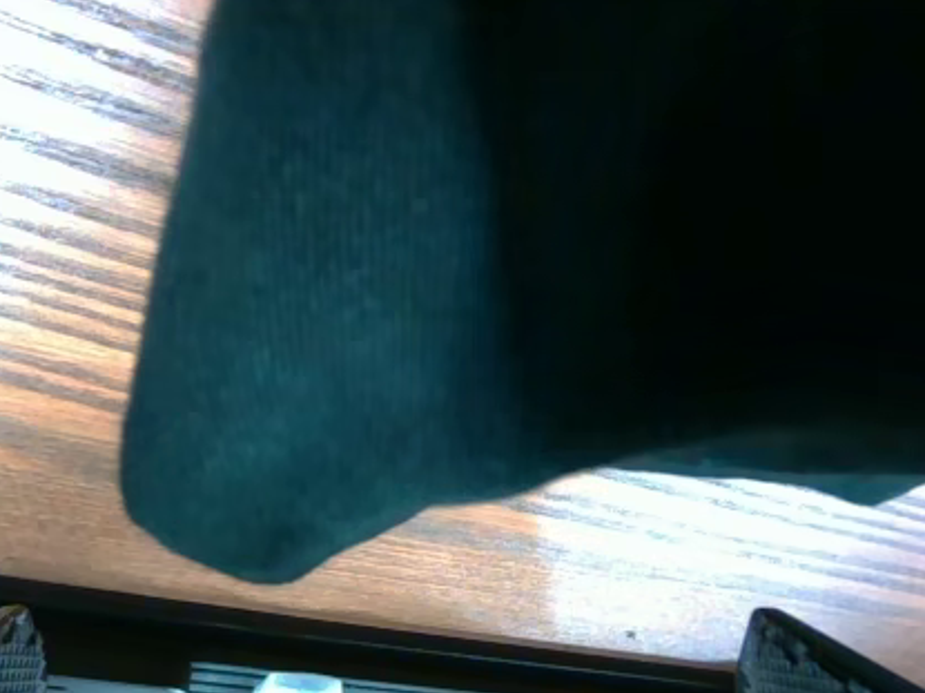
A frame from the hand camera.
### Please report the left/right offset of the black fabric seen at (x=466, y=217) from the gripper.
1.0 cm right

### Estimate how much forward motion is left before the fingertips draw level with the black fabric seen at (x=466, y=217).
1.9 cm

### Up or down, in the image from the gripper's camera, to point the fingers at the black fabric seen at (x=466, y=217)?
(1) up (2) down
1

